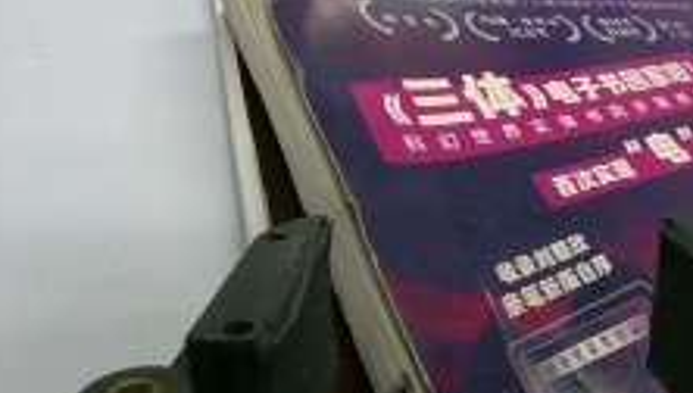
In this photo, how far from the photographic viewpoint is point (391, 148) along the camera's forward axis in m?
0.154

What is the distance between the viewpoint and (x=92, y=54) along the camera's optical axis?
183mm

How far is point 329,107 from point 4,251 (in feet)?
0.233

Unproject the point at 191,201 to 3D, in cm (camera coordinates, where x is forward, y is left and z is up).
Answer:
(15.6, 3.3, -0.1)

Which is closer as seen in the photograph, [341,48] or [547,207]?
[547,207]

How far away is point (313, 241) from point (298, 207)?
6.5 centimetres

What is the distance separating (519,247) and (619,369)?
35 mm

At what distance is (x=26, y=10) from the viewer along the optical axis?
190 millimetres

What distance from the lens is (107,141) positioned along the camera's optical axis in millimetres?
163

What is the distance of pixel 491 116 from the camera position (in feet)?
0.561

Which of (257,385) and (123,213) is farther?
(123,213)

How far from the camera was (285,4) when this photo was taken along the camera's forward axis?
17.7cm

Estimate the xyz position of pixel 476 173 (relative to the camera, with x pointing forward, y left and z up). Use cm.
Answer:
(15.6, -3.0, 0.5)

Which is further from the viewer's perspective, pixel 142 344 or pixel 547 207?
pixel 547 207

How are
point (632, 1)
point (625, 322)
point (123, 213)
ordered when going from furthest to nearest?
point (632, 1), point (123, 213), point (625, 322)

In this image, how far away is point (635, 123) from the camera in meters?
0.186

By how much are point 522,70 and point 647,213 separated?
0.055 metres

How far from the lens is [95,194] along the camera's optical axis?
15.2cm

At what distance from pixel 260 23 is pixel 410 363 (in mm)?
94

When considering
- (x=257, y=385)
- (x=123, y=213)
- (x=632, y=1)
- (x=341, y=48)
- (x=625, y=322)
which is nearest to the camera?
(x=257, y=385)

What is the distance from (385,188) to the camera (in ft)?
0.476

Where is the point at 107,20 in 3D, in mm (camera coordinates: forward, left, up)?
(194, 63, 47)
